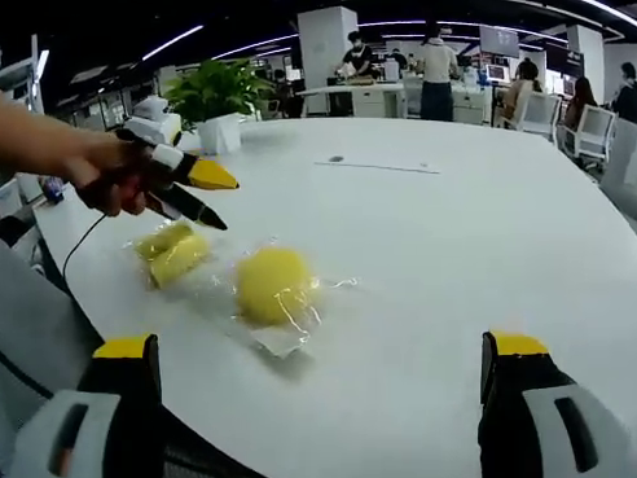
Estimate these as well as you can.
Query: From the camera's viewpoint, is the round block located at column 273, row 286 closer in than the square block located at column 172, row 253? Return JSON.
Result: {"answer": true}
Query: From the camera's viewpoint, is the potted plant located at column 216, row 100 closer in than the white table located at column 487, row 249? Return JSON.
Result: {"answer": false}
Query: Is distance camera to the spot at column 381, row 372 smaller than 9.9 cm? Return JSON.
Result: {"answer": false}
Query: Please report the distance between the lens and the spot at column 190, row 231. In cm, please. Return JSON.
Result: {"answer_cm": 35}
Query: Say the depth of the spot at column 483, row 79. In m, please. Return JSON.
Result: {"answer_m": 3.66}
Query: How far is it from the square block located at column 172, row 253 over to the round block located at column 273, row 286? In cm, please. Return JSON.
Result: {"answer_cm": 17}
